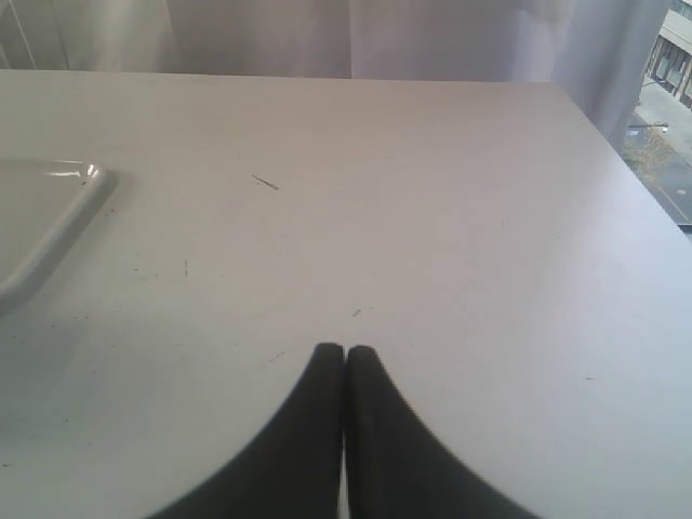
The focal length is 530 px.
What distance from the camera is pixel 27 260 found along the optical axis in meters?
0.391

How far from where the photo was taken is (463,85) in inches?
26.51

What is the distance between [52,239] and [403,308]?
0.899 ft

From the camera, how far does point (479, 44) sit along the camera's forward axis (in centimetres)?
70.3

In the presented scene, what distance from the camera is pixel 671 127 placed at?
7.921ft

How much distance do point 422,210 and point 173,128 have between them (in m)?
0.306

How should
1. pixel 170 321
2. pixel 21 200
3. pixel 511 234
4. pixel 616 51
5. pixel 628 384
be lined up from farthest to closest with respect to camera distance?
1. pixel 616 51
2. pixel 21 200
3. pixel 511 234
4. pixel 170 321
5. pixel 628 384

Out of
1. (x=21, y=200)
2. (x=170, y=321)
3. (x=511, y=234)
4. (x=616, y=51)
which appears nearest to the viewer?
(x=170, y=321)

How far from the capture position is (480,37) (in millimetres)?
698

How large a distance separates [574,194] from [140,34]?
1.965ft

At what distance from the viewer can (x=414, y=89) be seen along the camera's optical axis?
0.666 meters

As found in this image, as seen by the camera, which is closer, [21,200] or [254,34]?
[21,200]

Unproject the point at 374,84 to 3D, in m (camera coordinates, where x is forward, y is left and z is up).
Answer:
(0.683, -0.038, 0.193)

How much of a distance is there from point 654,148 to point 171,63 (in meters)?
2.179

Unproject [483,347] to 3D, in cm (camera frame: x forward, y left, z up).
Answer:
(31.9, -8.3, -6.7)

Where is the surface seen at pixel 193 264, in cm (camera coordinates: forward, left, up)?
(39.0, 11.1, -2.1)

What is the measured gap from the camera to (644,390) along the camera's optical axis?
29.2 cm

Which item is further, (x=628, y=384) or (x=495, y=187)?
(x=495, y=187)

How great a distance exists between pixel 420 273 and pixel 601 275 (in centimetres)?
12.4

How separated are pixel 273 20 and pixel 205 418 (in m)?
0.568

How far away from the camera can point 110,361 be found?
316 millimetres

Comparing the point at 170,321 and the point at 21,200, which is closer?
the point at 170,321

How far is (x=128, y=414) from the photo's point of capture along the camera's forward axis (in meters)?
0.287
